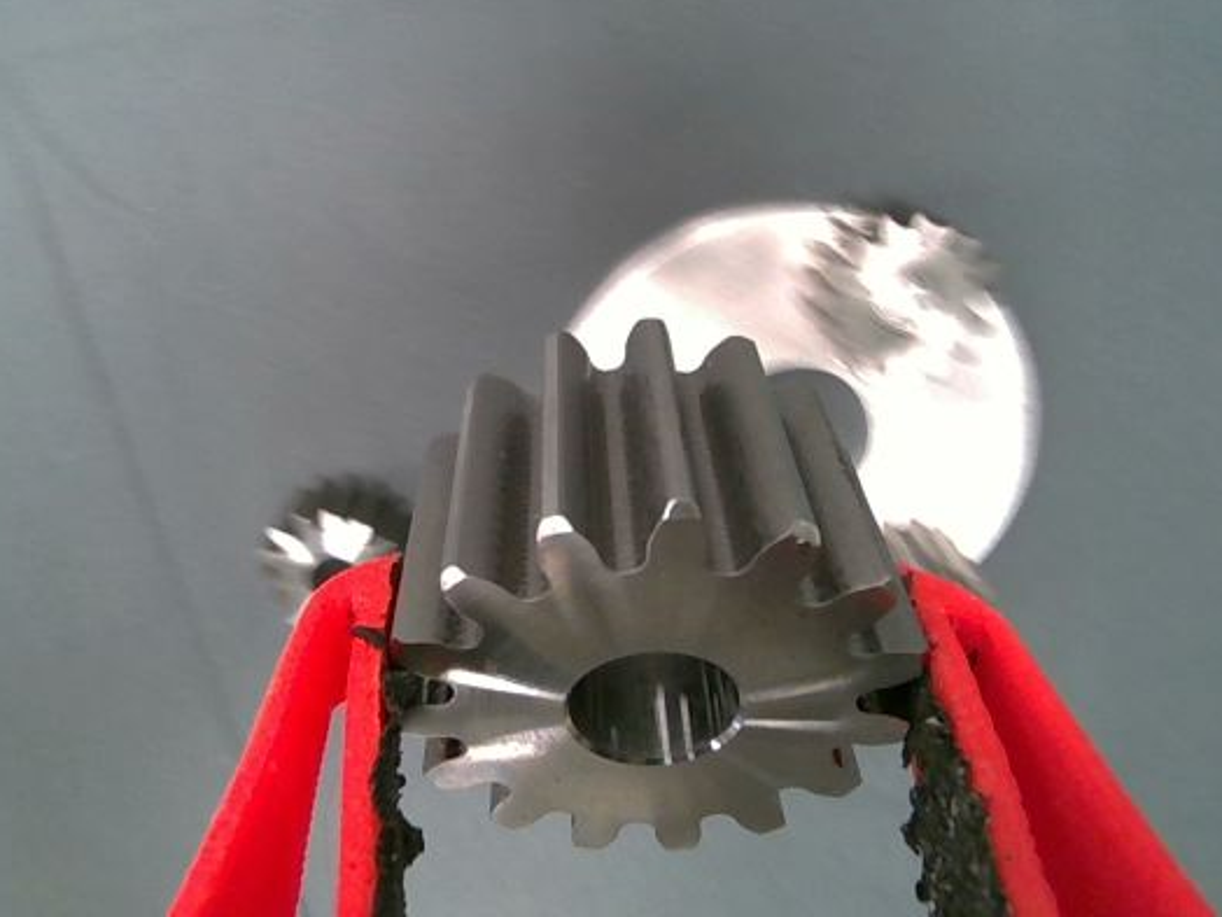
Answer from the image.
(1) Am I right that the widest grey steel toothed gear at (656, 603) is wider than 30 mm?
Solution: yep
